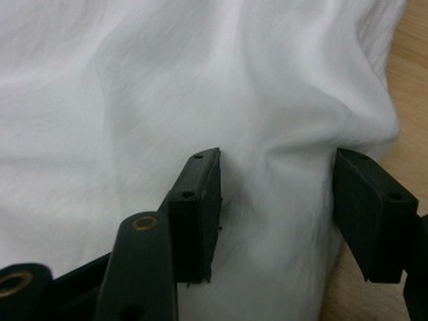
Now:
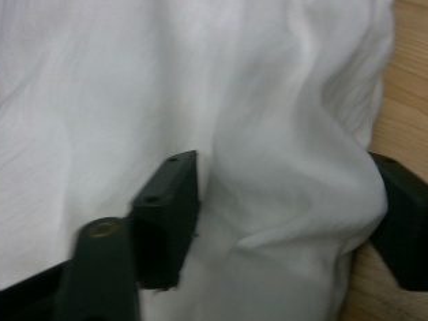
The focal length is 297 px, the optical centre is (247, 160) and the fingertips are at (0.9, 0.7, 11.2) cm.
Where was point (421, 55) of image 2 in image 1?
[423, 24]
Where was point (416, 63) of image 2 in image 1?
[418, 30]
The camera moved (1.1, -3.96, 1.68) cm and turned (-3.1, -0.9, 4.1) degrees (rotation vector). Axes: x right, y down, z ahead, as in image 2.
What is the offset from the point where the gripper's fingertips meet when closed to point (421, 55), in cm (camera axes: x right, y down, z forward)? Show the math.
Match in image 1: (423, 24)
Lens distortion: small
With the camera's turn undone = (423, 24) rotated by (3.1, 0.9, -4.1) degrees = (423, -10)
Parallax in y = -10 - 55 = -65 px
Pixels from centre = -10 - 160 = -170 px
Depth = (focal length * move down - pixels from centre * move ahead) / parallax = (297 * (-3.96) - (-170) * 1.68) / (-65) = (-1176.12 - (-285.6)) / (-65) = -890.52 / (-65) = 13.7 cm
Right of the camera = (x - centre x) * depth / focal length = (421 - 247) * 13.7 / 297 = 8.0 cm
Down from the camera = (y - centre y) * depth / focal length = (55 - 160) * 13.7 / 297 = -4.8 cm
From the fingertips = (right, down, depth) - fingertips = (8.0, -4.8, 13.7) - (0.9, 0.7, 11.2) = (7.1, -5.5, 2.5) cm
Is that point where the fingertips would close? no
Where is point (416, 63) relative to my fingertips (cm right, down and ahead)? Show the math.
Match in image 1: (418, 30)
Lens distortion: small
With the camera's turn undone = (418, 30) rotated by (3.1, 0.9, -4.1) degrees = (418, -4)
Parallax in y = -4 - 63 = -67 px
Pixels from centre = -4 - 160 = -164 px
Depth = (focal length * move down - pixels from centre * move ahead) / parallax = (297 * (-3.96) - (-164) * 1.68) / (-67) = (-1176.12 - (-275.52)) / (-67) = -900.6 / (-67) = 13.4 cm
Right of the camera = (x - centre x) * depth / focal length = (416 - 247) * 13.4 / 297 = 7.6 cm
Down from the camera = (y - centre y) * depth / focal length = (63 - 160) * 13.4 / 297 = -4.4 cm
From the fingertips = (right, down, depth) - fingertips = (7.6, -4.4, 13.4) - (0.9, 0.7, 11.2) = (6.7, -5.1, 2.2) cm
Is that point where the fingertips would close? no
